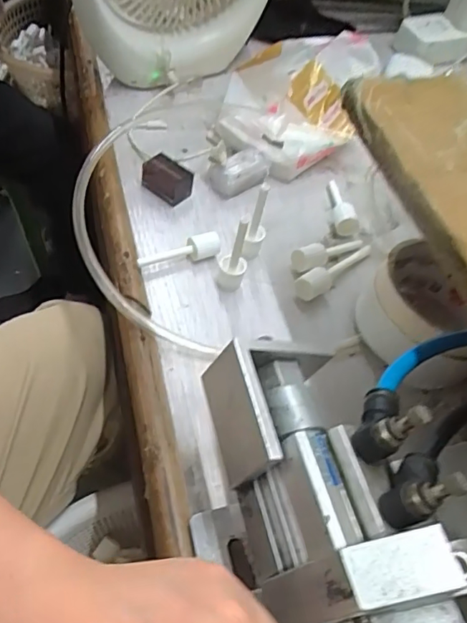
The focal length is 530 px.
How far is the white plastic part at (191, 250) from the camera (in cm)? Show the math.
Endpoints: (139, 267), (220, 239)
Actual size ≈ 6.5 cm
Size in pixels = √((220 − 139)² + (267 − 239)²) = 86 px
Depth = focal length × actual size / size in pixels = 530 × 6.5 / 86 = 40.1 cm
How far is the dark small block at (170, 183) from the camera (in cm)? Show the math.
Endpoints: (144, 162), (190, 195)
Actual size ≈ 4.8 cm
Size in pixels = √((190 − 144)² + (195 − 162)²) = 57 px
Depth = focal length × actual size / size in pixels = 530 × 4.8 / 57 = 44.6 cm
